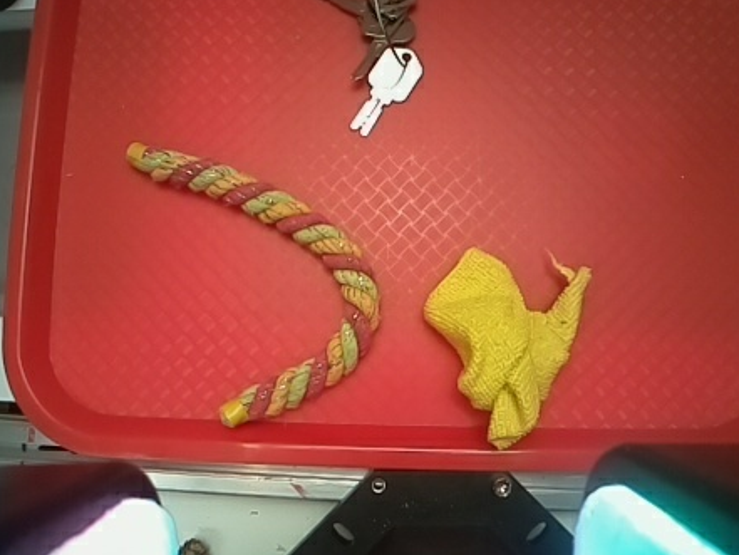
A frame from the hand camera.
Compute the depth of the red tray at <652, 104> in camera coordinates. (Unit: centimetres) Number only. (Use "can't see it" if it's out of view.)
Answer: 30.0
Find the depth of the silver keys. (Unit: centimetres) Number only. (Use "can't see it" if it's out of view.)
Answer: 30.5
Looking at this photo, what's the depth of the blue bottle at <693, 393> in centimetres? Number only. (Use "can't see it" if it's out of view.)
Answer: can't see it
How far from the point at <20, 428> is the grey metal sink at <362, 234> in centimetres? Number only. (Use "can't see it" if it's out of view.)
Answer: can't see it
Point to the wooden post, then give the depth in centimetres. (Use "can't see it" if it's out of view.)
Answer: can't see it
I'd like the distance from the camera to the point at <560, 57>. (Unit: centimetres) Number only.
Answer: 30.3
